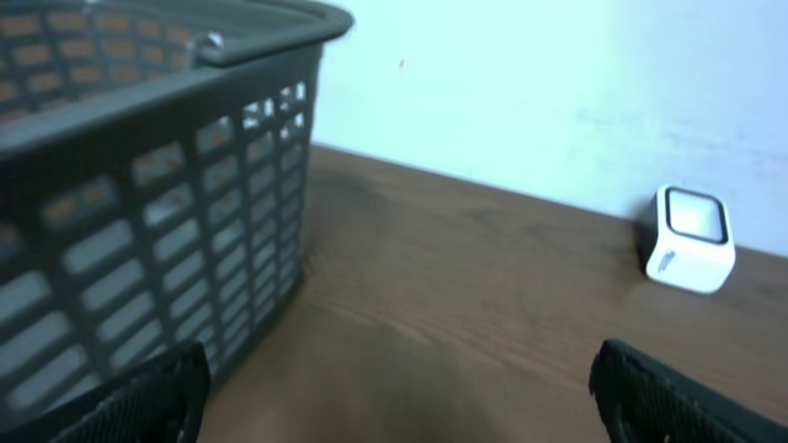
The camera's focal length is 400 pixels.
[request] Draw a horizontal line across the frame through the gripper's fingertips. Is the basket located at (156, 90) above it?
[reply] yes
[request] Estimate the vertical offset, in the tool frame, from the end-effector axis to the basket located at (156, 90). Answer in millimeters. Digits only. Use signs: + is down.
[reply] -51
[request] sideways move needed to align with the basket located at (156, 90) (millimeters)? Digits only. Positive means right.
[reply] -91
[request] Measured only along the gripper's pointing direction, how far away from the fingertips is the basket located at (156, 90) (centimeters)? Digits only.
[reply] 8.7
